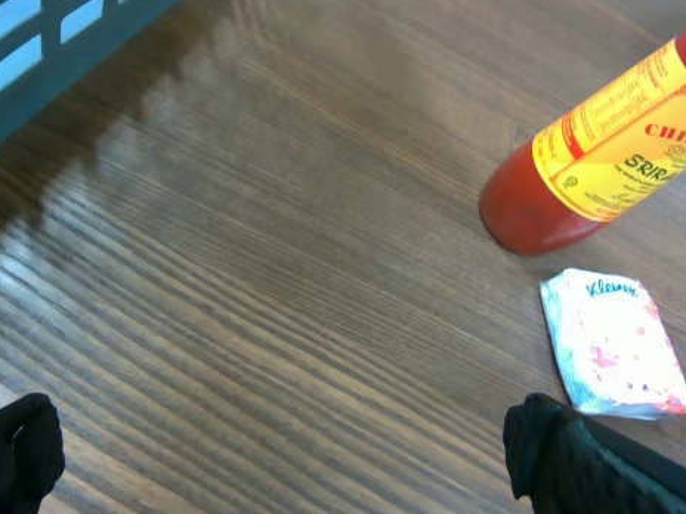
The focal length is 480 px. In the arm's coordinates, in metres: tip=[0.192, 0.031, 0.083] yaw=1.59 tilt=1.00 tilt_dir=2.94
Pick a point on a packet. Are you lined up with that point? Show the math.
Packet: at (620, 368)
Where the gripper would land if lowered vertically: (202, 461)
Error right in the image: about 0.196 m
Error up in the image: about 0.047 m
Image right, in the arm's axes = (cos(yaw), sin(yaw)) = (cos(1.59), sin(1.59)) = (-0.019, 1.000)
Image up, in the arm's axes = (-sin(yaw), cos(yaw)) = (-1.000, -0.019)
Move = error right * image right + error up * image up = 0.196 * (-0.019, 1.000) + 0.047 * (-1.000, -0.019) = (-0.051, 0.195) m
Goal = tip + move = (0.192, 0.031) + (-0.051, 0.195) = (0.141, 0.226) m
Length of the move = sqrt((-0.051)^2 + 0.195^2) = 0.202 m
Lined up (within 0.02 m)? 0.202 >= 0.02, so no
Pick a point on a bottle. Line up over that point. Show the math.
Bottle: at (668, 110)
Where the gripper would land if lowered vertically: (202, 461)
Error right in the image: about 0.161 m
Error up in the image: about 0.130 m
Image right, in the arm's axes = (cos(yaw), sin(yaw)) = (cos(1.59), sin(1.59)) = (-0.019, 1.000)
Image up, in the arm's axes = (-sin(yaw), cos(yaw)) = (-1.000, -0.019)
Move = error right * image right + error up * image up = 0.161 * (-0.019, 1.000) + 0.130 * (-1.000, -0.019) = (-0.133, 0.159) m
Goal = tip + move = (0.192, 0.031) + (-0.133, 0.159) = (0.059, 0.190) m
Length of the move = sqrt((-0.133)^2 + 0.159^2) = 0.207 m
Lined up before the move (within 0.02 m)? 0.207 >= 0.02, so no
